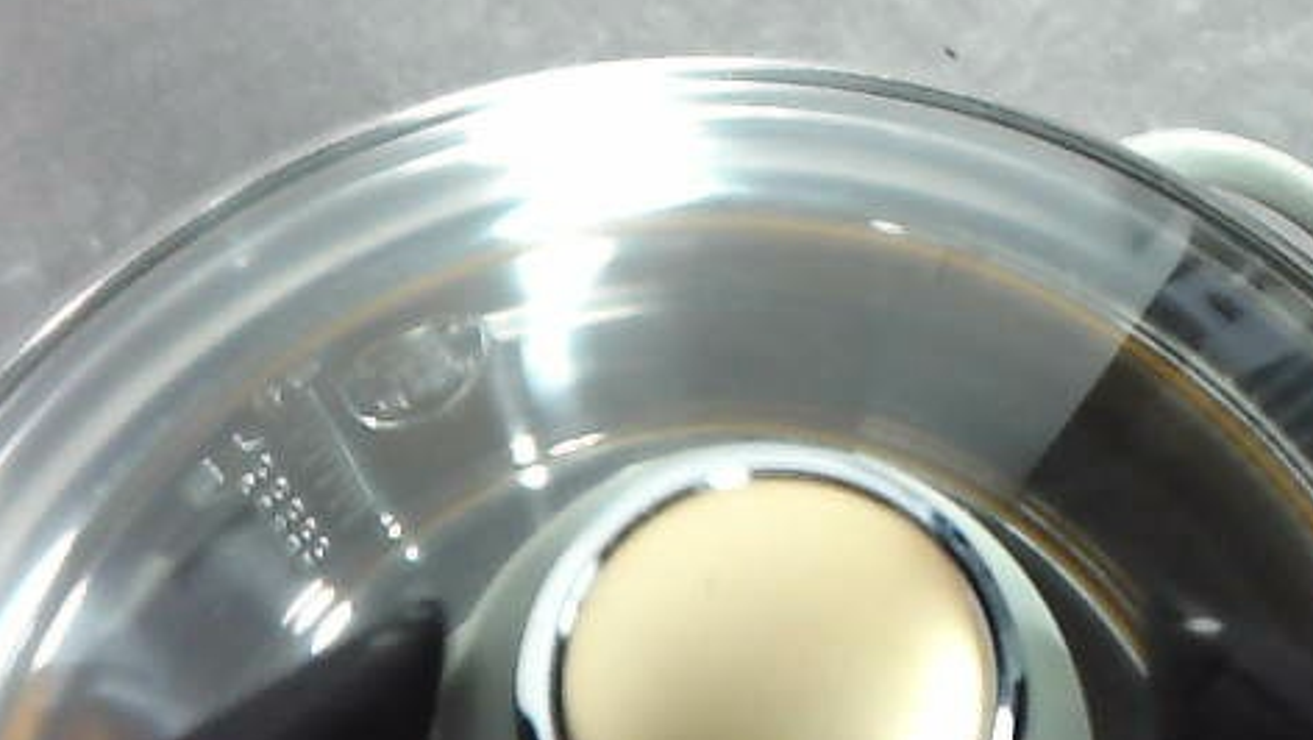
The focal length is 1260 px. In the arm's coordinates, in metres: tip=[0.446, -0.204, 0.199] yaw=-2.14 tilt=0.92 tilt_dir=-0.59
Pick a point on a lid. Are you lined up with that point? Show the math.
Lid: pixel (310, 418)
Where the gripper would land if lowered straight down: (796, 635)
Error right in the image ≈ -0.077 m
Error up in the image ≈ 0.057 m
Image right, in the arm's axes = (cos(yaw), sin(yaw)) = (cos(-2.14), sin(-2.14)) = (-0.539, -0.842)
Image up, in the arm's axes = (-sin(yaw), cos(yaw)) = (0.842, -0.539)
Move = error right × image right + error up × image up = -0.077 × (-0.539, -0.842) + 0.057 × (0.842, -0.539) = (0.089, 0.034) m
New position = tip + move = (0.446, -0.204) + (0.089, 0.034) = (0.535, -0.170) m
Distance to move = √(0.089² + 0.034²) = 0.095 m
Lined up (within 0.02 m)? 0.095 ≥ 0.02, so no
